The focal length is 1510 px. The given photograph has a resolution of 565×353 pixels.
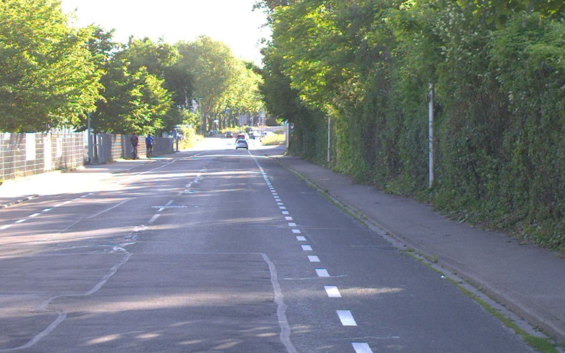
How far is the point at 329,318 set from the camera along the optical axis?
13.0 m

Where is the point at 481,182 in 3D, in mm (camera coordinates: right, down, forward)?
(3587, 107, 27372)

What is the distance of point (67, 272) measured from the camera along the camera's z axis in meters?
17.2

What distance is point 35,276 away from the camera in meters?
16.7

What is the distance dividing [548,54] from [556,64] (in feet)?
2.29

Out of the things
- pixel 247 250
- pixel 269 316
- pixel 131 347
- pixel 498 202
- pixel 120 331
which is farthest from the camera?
pixel 498 202

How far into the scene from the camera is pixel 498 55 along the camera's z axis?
962 inches

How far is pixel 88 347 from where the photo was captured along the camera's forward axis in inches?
436

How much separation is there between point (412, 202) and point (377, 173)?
43.3 ft

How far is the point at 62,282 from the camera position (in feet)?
52.5

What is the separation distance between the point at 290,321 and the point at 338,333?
87 cm

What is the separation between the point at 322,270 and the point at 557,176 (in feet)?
17.6

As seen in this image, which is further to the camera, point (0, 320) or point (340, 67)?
point (340, 67)

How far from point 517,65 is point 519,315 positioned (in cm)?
996

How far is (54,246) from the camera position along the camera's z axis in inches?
858

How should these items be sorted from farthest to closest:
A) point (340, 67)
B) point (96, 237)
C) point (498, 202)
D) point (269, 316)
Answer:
point (340, 67) > point (498, 202) > point (96, 237) > point (269, 316)

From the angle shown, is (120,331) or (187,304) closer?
(120,331)

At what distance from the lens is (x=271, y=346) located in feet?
36.8

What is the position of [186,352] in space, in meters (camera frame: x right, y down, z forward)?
(-0.69, 1.25, 10.83)

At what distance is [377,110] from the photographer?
1944 inches

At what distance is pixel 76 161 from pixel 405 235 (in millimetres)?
44099

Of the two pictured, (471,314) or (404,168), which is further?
(404,168)

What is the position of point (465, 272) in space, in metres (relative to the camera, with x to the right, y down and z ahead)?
(2.08, 1.08, 17.27)
